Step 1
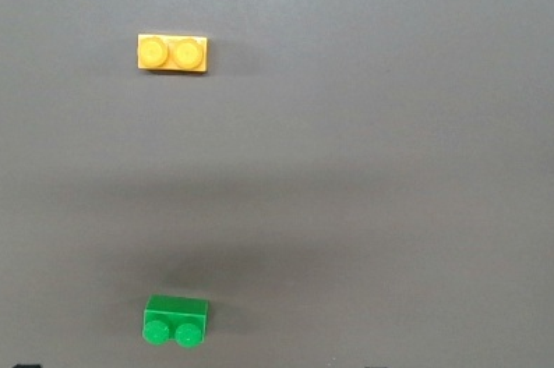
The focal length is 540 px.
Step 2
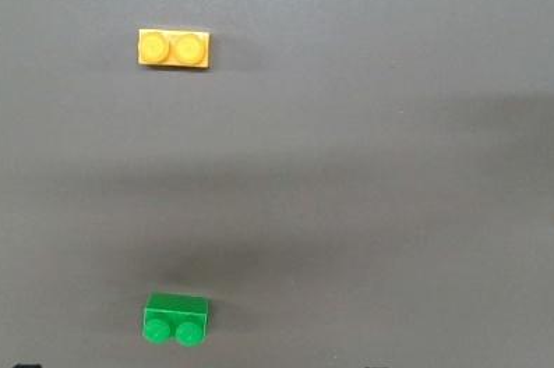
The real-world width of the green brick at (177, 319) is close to 6.2 centimeters.
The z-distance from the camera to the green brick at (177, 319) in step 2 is 53.8 centimeters.
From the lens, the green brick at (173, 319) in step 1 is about 54.4 centimeters away.
